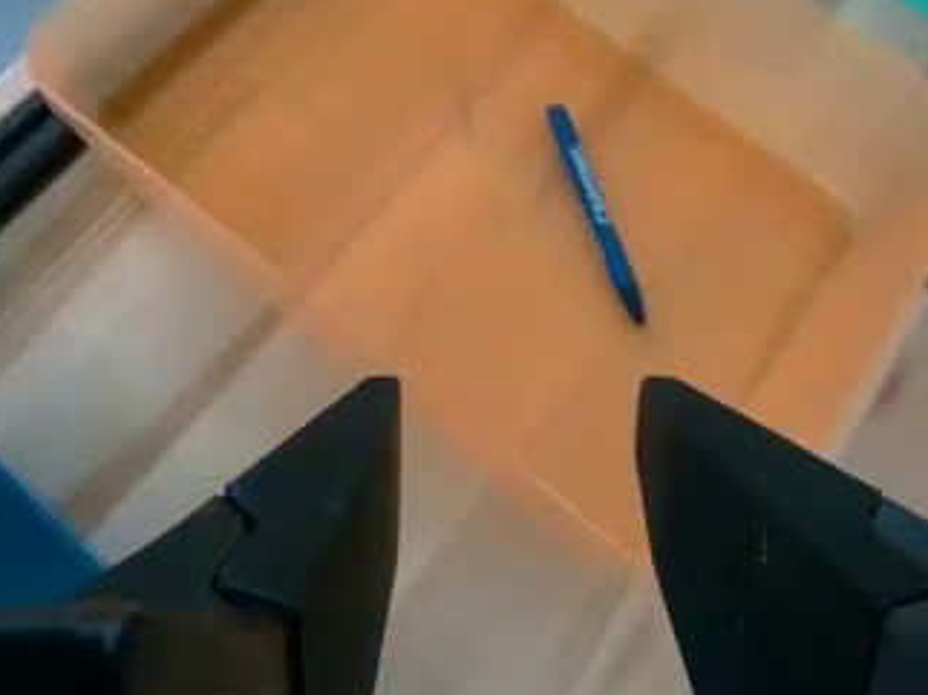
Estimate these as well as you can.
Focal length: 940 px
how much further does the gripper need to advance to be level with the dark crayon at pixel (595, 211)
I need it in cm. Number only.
22.8
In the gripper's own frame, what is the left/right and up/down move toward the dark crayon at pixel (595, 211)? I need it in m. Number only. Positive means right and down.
(0.041, 0.043)
